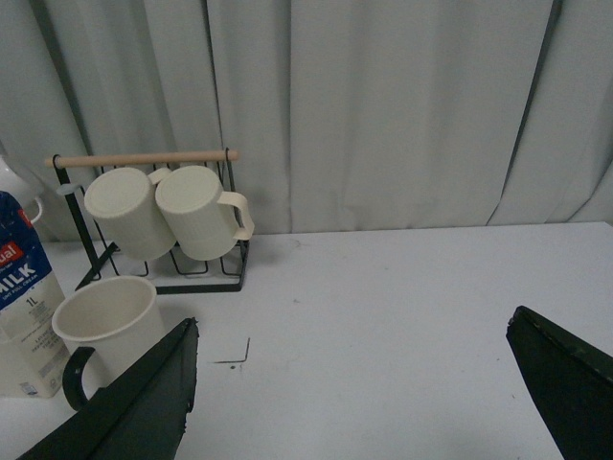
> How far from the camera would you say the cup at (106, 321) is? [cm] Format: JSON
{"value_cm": 41.6}
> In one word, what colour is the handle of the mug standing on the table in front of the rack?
Black
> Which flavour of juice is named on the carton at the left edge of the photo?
The carton isn't labelled as juice; it says milk.
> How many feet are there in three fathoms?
There are 18 feet in three fathoms, since one fathom is six feet.
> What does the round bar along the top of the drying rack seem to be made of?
Light-coloured wood
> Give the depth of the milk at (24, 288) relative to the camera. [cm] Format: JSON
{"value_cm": 34.3}
